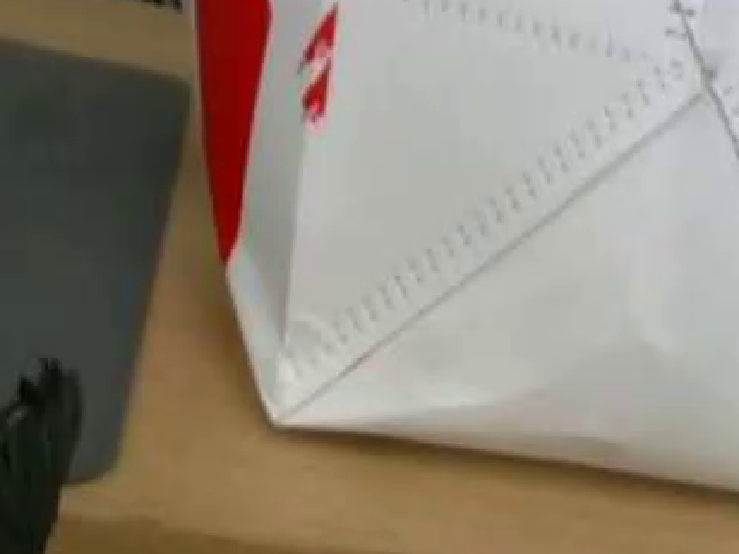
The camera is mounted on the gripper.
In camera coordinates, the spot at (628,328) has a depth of 9.4 inches.
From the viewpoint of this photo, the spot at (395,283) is 9.2 inches away.
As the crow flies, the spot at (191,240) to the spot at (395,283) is 5.5 inches.
